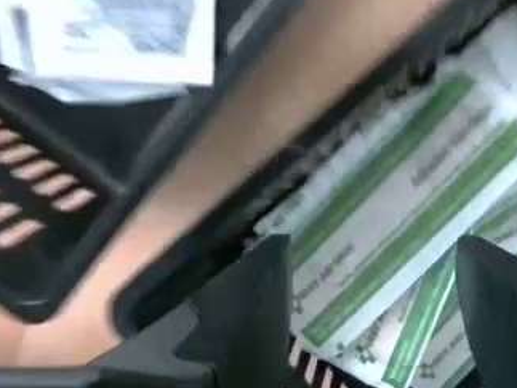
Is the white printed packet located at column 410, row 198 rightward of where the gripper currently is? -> yes
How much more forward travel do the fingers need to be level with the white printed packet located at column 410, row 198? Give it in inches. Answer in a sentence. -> Measured along the approach axis, the fingertips are short of the white printed packet located at column 410, row 198 by 1.5 inches.
